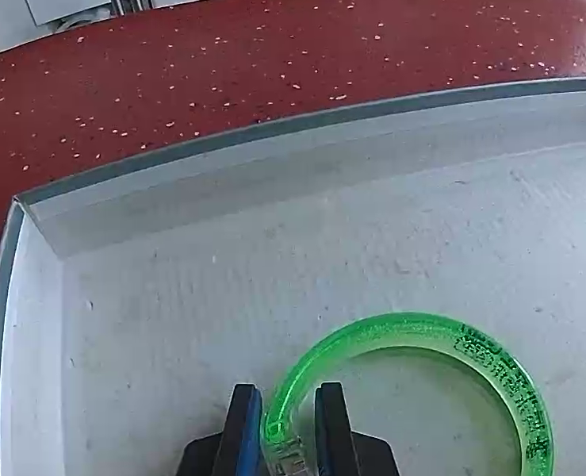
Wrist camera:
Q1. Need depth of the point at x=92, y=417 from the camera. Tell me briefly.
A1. 0.130 meters.

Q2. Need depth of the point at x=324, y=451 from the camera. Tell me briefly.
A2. 0.088 meters.

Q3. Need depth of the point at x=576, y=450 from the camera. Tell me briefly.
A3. 0.112 meters.

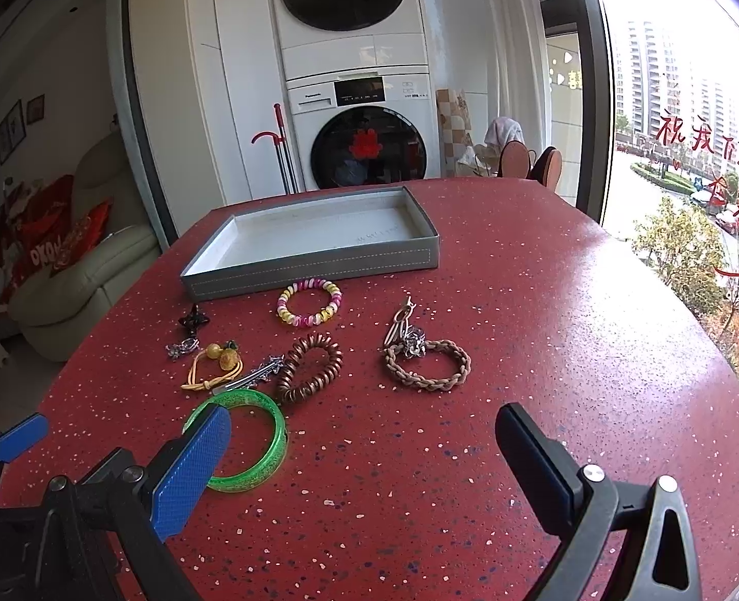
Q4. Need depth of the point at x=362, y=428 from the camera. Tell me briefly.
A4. 0.183 meters.

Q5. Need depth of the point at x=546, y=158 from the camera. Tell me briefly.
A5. 0.821 meters.

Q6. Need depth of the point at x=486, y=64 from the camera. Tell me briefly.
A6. 1.083 meters.

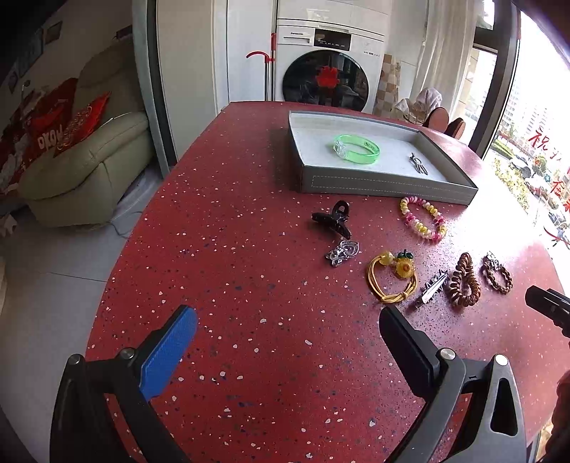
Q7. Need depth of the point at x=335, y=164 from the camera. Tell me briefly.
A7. 0.286 meters.

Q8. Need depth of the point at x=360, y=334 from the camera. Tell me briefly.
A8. 0.148 meters.

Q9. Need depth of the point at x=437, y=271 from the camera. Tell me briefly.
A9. 0.186 meters.

